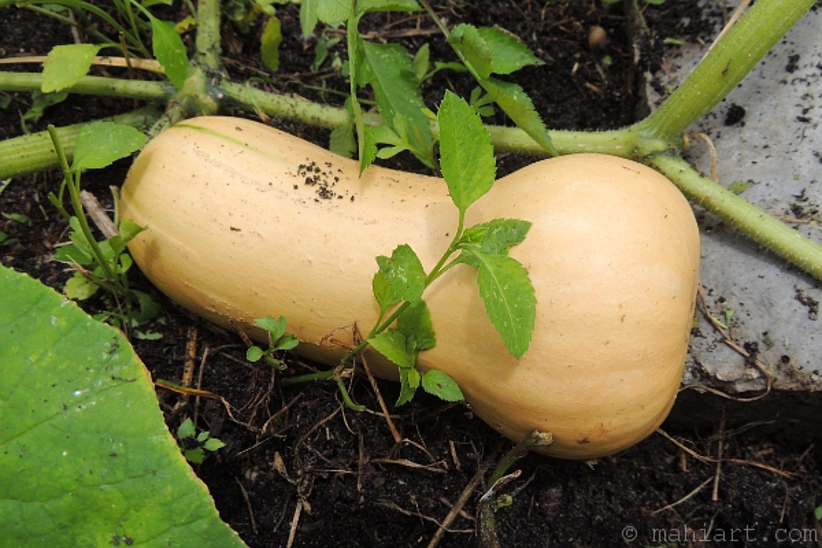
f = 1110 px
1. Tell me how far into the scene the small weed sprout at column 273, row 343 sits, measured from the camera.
496 mm
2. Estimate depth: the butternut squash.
495 mm
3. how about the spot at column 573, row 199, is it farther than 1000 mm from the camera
no
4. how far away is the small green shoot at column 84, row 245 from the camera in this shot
508 mm
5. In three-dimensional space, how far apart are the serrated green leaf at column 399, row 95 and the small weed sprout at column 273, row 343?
124 mm
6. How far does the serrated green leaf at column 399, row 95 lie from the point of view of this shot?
495 mm
